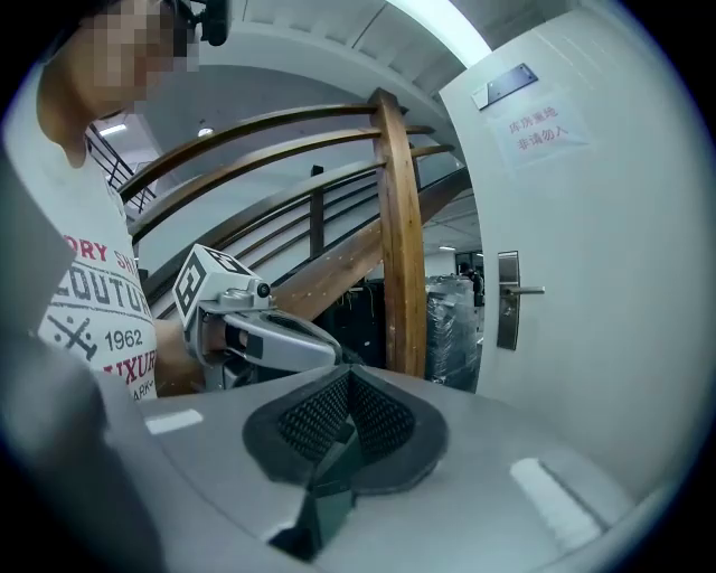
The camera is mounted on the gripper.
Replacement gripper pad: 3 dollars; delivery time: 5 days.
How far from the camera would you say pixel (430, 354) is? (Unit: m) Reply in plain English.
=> The depth is 1.23 m.
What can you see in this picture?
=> A person in a white printed T-shirt is holding a gripper device with a black-and-white marker cube, near a wooden staircase railing and a white door.
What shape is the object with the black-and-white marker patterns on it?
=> It is shaped like a cube.
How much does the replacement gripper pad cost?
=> 3 dollars
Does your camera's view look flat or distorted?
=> Distorted, with a fisheye effect
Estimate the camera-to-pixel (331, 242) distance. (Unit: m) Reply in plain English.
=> Pixel (331, 242) sits about 2.14 m away.
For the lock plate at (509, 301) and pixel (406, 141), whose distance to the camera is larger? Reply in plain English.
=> It's pixel (406, 141).
